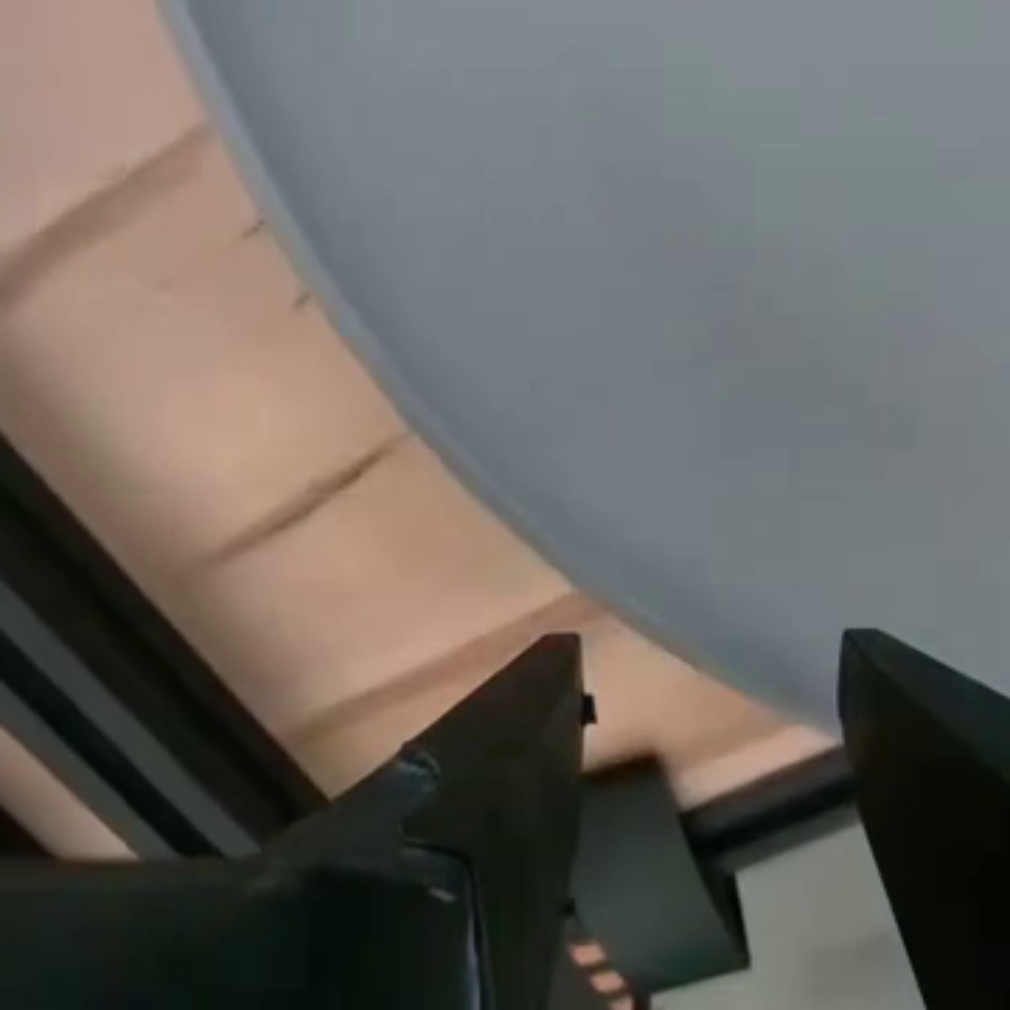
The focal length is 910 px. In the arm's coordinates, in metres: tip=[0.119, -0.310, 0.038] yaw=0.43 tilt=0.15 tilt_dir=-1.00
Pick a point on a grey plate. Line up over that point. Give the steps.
Grey plate: pixel (946, 321)
Spot straight below the gripper: (682, 493)
Offset right in the image ≈ 0.040 m
Offset up in the image ≈ 0.028 m
Image right, in the arm's axes = (cos(yaw), sin(yaw)) = (cos(0.43), sin(0.43)) = (0.909, 0.417)
Image up, in the arm's axes = (-sin(yaw), cos(yaw)) = (-0.417, 0.909)
Move = offset right * image right + offset up * image up = 0.040 * (0.909, 0.417) + 0.028 * (-0.417, 0.909) = (0.025, 0.042) m
Goal = tip + move = (0.119, -0.310) + (0.025, 0.042) = (0.144, -0.268) m
Distance to move = sqrt(0.025^2 + 0.042^2) = 0.049 m
Lined up already (within 0.02 m)? 0.049 >= 0.02, so no
